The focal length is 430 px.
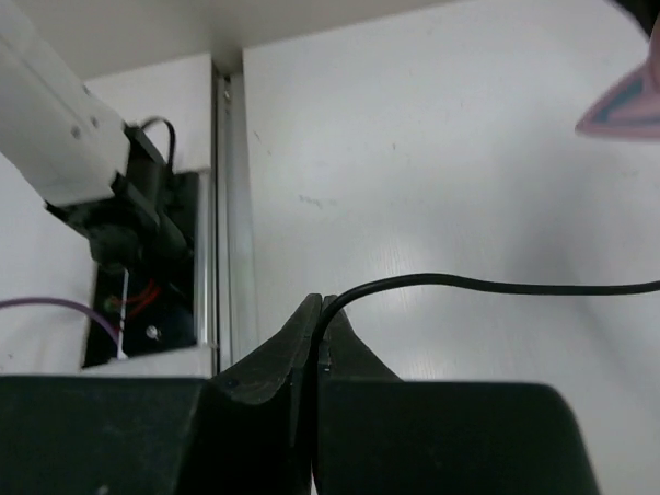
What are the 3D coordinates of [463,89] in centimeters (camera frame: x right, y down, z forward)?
(15.1, -17.9, 48.0)

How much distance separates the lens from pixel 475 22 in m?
0.525

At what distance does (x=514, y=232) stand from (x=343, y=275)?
6.46 inches

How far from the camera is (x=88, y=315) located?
42.5 cm

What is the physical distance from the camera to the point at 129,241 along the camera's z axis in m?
0.336

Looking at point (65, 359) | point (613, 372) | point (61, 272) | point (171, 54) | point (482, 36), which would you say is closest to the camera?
point (613, 372)

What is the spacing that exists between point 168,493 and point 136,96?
61.0 centimetres

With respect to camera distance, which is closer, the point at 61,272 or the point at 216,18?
the point at 61,272

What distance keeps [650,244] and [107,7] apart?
0.621 meters

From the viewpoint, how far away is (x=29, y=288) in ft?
1.476

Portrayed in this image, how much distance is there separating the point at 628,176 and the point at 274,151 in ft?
1.179

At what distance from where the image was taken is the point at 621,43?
0.473 m

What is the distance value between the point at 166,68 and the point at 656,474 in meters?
0.653

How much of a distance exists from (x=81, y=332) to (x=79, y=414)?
45.1 centimetres

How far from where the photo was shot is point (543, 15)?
20.15 inches

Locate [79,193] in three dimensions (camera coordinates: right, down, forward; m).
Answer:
(-0.170, -0.037, 0.293)

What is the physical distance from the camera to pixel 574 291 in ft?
1.181

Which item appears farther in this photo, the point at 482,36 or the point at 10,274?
the point at 482,36

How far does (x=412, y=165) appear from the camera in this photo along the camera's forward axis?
17.52 inches

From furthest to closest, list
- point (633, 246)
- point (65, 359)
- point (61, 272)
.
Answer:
1. point (61, 272)
2. point (65, 359)
3. point (633, 246)

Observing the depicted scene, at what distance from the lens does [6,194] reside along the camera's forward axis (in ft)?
1.696

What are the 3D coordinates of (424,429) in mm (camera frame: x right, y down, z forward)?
(7, 13, 31)

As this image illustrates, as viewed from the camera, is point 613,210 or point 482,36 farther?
point 482,36
